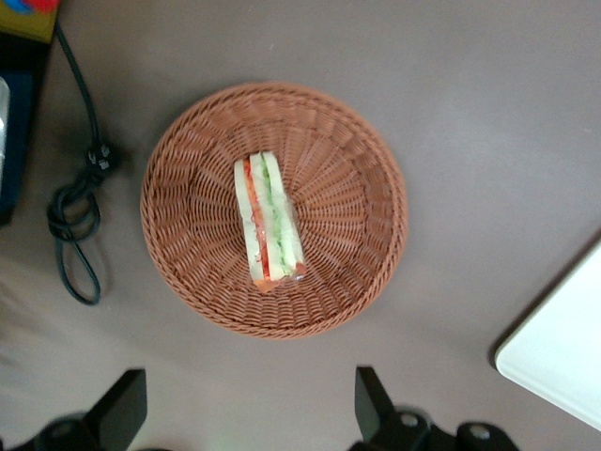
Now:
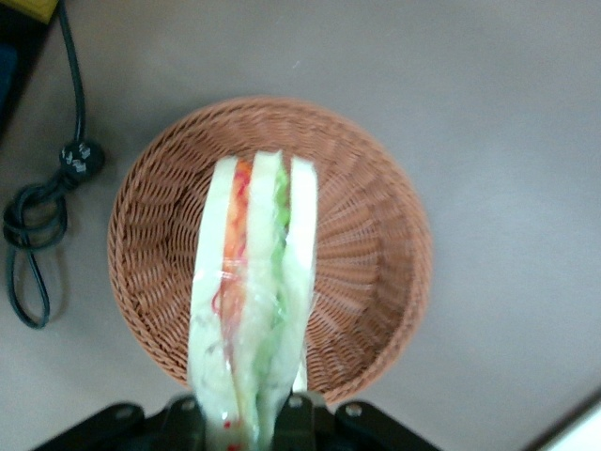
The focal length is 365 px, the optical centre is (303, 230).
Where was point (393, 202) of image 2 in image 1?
[370, 154]
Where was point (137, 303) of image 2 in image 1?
[175, 269]
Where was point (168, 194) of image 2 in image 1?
[183, 175]
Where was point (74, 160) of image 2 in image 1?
[99, 160]
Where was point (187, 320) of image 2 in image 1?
[216, 277]
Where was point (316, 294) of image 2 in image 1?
[319, 238]
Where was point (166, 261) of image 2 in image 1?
[190, 232]
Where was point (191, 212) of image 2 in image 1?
[204, 188]
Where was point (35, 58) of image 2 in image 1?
[43, 76]
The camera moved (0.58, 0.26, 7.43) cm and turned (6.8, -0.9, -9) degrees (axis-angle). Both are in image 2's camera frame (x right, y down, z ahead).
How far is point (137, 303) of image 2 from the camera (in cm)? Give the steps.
Match in image 1: (175, 269)
Lens distortion: small
Without the rotation = (175, 269) rotated by (-6.8, 0.9, 9) degrees = (171, 293)
Disparity in x = 171 − 137 = 34 px
Pixels from centre = 171 − 303 = -132 px
Depth = (focal length × move right − pixels from centre × move ahead) ÷ disparity = (365 × 0.58 − (-132) × 7.43) ÷ 34 = (211.7 − (-980.76)) ÷ 34 = 1192.46 ÷ 34 = 35.1 cm
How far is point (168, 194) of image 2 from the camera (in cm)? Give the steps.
Match in image 1: (183, 175)
Lens distortion: small
Without the rotation = (183, 175) rotated by (-6.8, 0.9, 9) degrees = (197, 201)
Disparity in x = 197 − 168 = 29 px
Pixels from centre = 197 − 303 = -106 px
Depth = (focal length × move right − pixels from centre × move ahead) ÷ disparity = (365 × 0.58 − (-106) × 7.43) ÷ 29 = (211.7 − (-787.58)) ÷ 29 = 999.28 ÷ 29 = 34.5 cm
